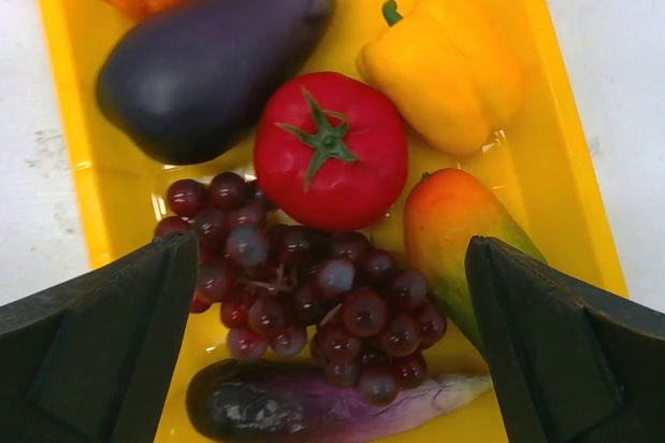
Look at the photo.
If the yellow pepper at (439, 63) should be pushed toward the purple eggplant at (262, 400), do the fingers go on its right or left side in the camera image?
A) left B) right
B)
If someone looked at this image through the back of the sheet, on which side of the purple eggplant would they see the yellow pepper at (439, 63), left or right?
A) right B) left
B)
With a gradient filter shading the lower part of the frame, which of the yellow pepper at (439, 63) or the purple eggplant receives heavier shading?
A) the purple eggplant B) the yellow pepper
A)
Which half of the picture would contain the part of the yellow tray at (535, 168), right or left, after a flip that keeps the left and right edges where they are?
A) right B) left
A)
